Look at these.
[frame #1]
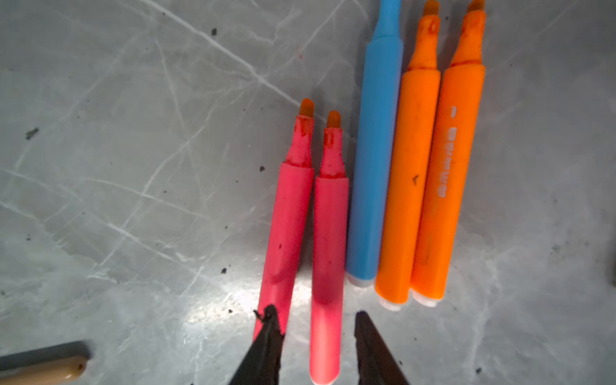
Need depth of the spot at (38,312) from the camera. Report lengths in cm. 12.7 centimetres
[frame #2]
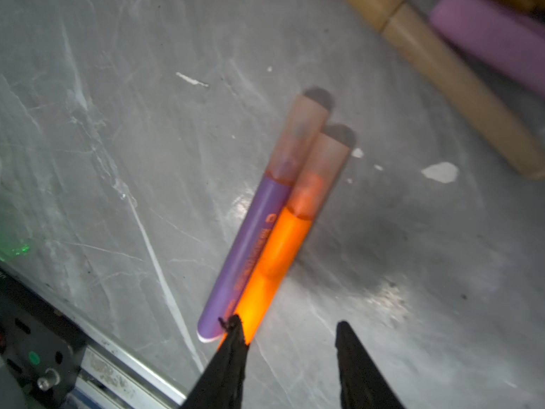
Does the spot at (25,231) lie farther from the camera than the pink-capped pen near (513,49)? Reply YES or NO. YES
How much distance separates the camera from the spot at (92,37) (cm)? 13.3 centimetres
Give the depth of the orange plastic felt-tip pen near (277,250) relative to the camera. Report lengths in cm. 11.3 centimetres
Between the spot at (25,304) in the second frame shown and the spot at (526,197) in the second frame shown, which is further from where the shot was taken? The spot at (25,304) in the second frame shown
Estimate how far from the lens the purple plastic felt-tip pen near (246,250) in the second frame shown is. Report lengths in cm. 11.9 centimetres
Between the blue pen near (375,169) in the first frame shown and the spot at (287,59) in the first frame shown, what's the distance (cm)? 5.9 centimetres
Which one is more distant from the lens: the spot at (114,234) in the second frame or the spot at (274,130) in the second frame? The spot at (114,234) in the second frame
